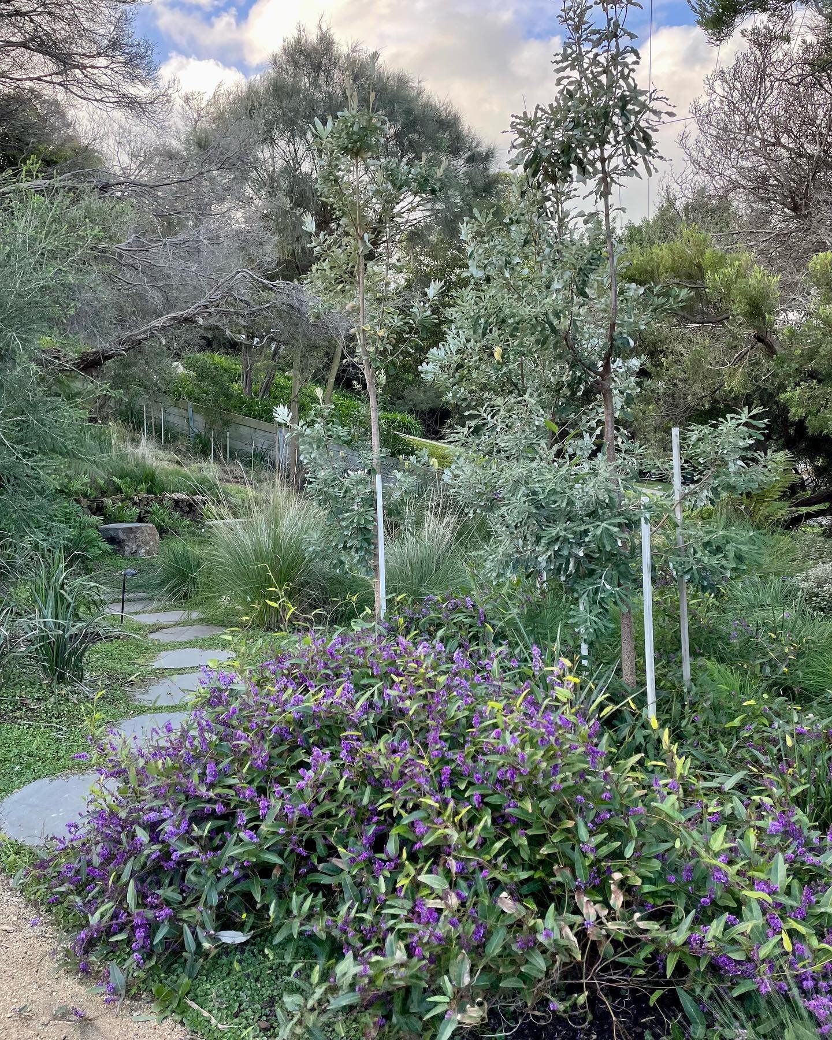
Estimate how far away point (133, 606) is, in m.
5.67
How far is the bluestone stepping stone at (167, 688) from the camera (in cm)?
361.5
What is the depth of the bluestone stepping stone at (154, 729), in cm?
316.6
